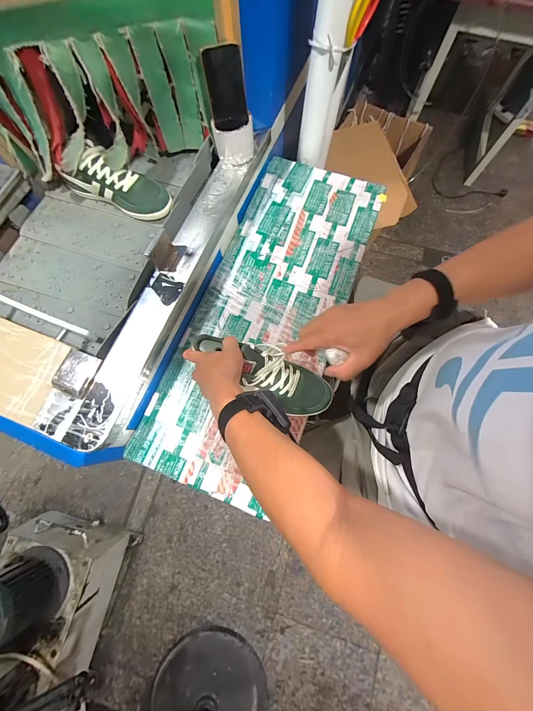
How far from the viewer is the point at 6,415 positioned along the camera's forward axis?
495 mm

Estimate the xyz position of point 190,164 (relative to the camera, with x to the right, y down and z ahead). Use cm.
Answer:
(-19.2, -48.4, 68.5)

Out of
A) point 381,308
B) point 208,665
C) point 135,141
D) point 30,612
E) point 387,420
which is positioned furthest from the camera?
point 208,665

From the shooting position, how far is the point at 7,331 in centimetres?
54.1

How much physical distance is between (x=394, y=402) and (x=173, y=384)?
0.43 metres

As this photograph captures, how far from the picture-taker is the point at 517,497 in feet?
0.61

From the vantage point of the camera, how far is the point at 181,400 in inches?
22.36

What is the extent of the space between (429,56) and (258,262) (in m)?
1.47

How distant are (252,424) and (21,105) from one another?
77.7 cm

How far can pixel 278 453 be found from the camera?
0.29 m

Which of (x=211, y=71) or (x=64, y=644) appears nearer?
(x=64, y=644)

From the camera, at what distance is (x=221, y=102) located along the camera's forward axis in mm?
1163

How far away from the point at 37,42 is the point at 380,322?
2.465 ft

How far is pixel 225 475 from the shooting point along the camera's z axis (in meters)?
0.53

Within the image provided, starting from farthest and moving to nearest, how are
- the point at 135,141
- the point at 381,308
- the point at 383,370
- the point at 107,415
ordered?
the point at 135,141 → the point at 383,370 → the point at 107,415 → the point at 381,308

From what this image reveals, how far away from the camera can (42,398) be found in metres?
0.50

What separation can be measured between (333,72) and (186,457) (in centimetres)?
85.6

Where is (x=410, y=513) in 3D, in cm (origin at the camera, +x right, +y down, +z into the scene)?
(22.6, 24.7, 42.6)

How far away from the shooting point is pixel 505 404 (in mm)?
214

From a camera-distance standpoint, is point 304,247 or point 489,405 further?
point 304,247

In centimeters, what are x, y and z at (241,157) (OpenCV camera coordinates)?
(-5.8, -46.2, 63.3)

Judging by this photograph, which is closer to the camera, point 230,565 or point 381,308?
point 381,308

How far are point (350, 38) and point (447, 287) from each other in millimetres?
605
